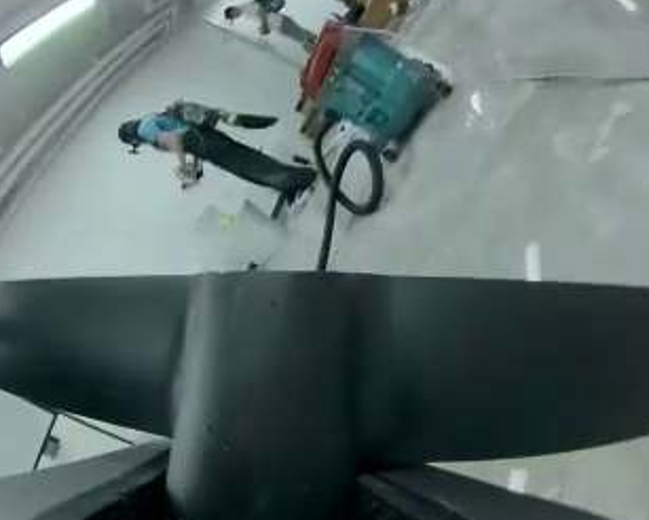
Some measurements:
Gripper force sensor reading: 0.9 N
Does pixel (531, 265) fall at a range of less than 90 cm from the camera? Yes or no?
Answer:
yes
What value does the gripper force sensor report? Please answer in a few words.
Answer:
It reports 0.9 N.
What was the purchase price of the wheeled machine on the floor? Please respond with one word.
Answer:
Unknown
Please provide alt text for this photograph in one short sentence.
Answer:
A tilted view from behind a large dark fixture shows people and a wheeled machine with a hose in an indoor space.
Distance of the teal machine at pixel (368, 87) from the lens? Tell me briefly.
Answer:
Close to 100.1 cm.
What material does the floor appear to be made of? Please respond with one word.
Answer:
Concrete
